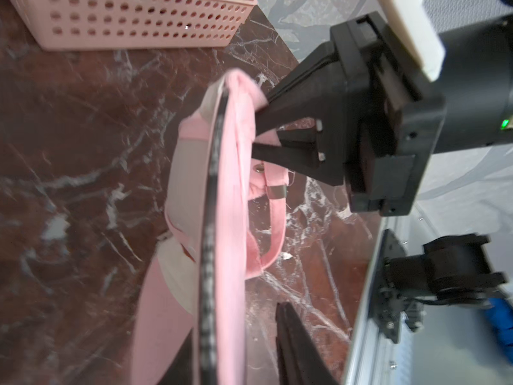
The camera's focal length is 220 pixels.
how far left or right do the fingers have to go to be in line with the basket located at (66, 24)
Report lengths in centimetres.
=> 17.3 cm left
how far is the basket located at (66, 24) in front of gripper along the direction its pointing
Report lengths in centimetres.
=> 18.8 cm
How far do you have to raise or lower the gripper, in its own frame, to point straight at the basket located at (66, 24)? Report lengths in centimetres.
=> 12.8 cm up
